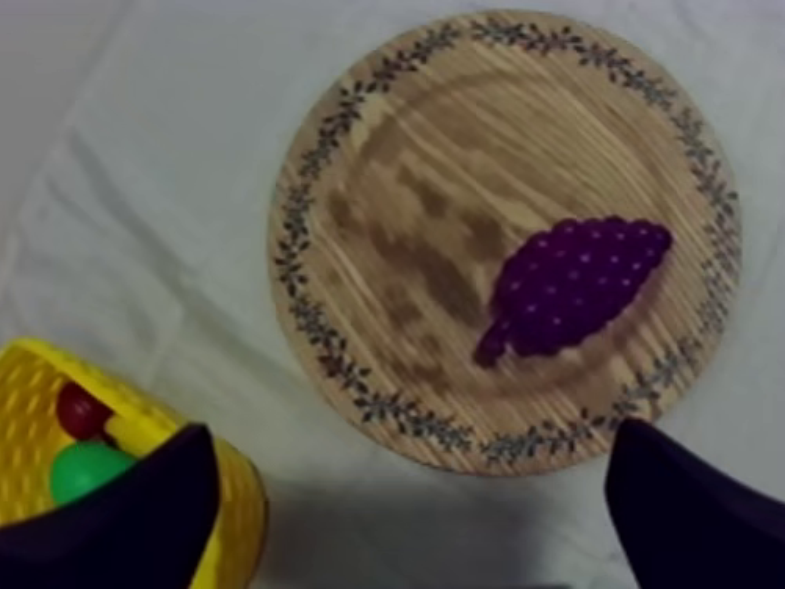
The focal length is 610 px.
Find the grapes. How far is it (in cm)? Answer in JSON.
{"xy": [574, 282], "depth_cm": 35.3}
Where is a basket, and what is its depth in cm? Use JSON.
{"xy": [7, 411], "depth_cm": 39.2}
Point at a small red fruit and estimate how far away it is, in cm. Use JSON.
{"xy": [83, 411], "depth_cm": 42.2}
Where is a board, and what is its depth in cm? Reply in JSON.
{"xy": [392, 171], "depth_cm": 42.8}
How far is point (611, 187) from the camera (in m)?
0.39
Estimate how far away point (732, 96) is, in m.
0.38
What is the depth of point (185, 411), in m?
0.45
